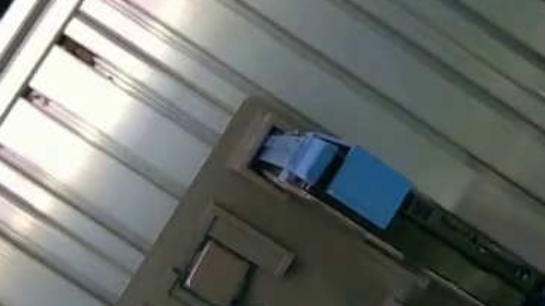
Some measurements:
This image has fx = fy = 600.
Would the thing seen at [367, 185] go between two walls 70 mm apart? Yes
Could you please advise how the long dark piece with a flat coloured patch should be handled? Gently, by its edges
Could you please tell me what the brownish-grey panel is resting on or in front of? A ridged, silvery-grey surface
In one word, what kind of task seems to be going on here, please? Assembly
